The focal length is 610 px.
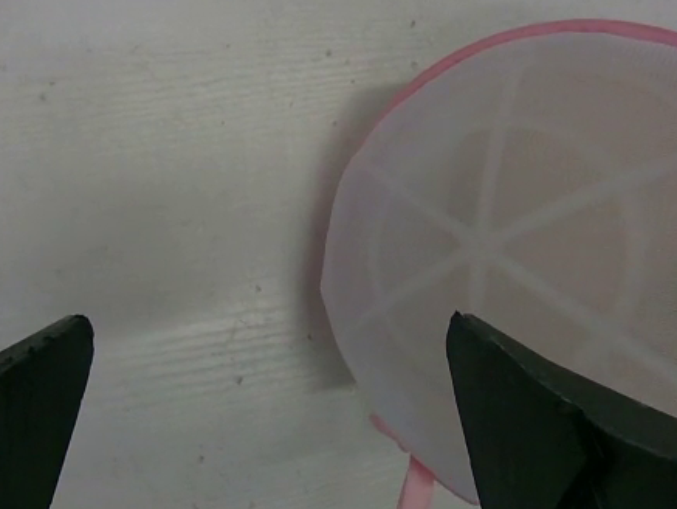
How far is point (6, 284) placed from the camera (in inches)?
8.72

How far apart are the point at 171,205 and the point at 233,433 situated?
3.96 inches

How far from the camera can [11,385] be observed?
0.339 feet

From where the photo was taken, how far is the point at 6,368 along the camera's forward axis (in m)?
0.10

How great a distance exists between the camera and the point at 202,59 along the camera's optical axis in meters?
0.24

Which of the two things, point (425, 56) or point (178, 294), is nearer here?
point (178, 294)

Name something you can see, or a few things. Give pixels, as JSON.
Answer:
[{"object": "laundry bag", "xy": [564, 250]}]

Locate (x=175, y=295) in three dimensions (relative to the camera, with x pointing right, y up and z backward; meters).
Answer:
(-0.067, -0.017, -0.245)

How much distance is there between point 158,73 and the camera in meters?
0.23

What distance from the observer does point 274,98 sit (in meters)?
0.25

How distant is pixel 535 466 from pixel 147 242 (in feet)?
0.59

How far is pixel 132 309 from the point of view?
0.785 feet

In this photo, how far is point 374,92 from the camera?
0.27m

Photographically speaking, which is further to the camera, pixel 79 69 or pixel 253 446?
pixel 253 446

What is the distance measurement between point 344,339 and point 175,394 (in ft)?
0.24

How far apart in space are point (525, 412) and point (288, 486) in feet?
0.63

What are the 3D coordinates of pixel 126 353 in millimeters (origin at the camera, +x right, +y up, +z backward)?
(-85, -39, -240)
